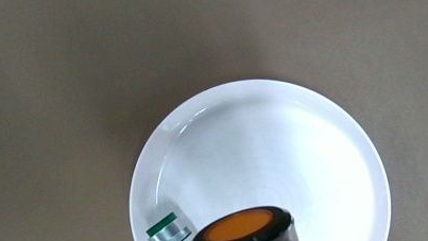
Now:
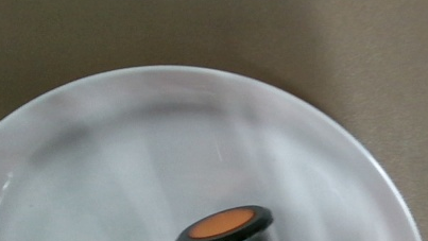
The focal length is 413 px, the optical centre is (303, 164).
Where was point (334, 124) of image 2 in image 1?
[335, 106]
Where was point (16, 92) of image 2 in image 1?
[172, 96]
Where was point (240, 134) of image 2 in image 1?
[287, 113]
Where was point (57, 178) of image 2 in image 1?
[194, 139]
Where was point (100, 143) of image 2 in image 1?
[215, 120]
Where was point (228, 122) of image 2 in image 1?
[281, 107]
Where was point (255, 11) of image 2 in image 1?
[293, 50]
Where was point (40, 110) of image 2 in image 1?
[190, 104]
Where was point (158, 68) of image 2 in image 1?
[248, 81]
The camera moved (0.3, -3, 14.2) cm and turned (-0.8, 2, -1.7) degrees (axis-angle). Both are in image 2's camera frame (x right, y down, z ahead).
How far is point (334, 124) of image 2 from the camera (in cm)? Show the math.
Same point in image 1: (335, 106)
Lens distortion: small
With the camera's turn undone = (335, 106) rotated by (0.8, -2, 1.7) degrees = (322, 101)
Parallax in y = 101 - 124 = -23 px
Pixels from centre = 101 - 164 = -63 px
Depth = (focal length * move down - pixels from centre * move ahead) / parallax = (413 * (-3) - (-63) * 14.2) / (-23) = (-1239 - (-894.6)) / (-23) = -344.4 / (-23) = 15.0 cm
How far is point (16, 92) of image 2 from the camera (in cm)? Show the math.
Same point in image 1: (172, 96)
Lens distortion: too large to triangulate
Depth ~ 15.1 cm
